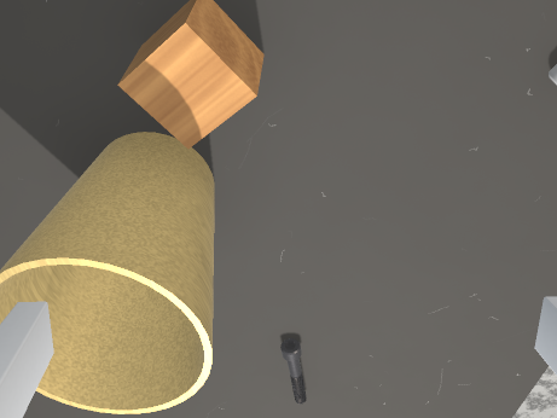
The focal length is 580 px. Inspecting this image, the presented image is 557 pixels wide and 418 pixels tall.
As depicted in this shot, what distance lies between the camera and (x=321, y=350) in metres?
0.375

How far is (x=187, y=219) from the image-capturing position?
9.32 inches

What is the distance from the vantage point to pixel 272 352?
1.244 ft

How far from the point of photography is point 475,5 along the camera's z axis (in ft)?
0.762

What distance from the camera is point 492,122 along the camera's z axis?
0.266 meters

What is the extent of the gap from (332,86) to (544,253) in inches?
5.88

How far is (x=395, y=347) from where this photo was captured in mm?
369

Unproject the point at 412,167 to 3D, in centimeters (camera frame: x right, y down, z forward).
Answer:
(6.5, -2.0, 28.3)

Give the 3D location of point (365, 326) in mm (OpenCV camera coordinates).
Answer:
(52, 71, 358)

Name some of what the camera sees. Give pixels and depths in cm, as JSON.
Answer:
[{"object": "cup", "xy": [111, 314], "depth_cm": 27.4}, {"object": "bolt", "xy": [294, 367], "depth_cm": 37.1}, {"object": "cube", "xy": [195, 70], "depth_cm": 21.4}]

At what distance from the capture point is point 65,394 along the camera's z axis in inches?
9.59

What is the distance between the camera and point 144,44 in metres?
0.245
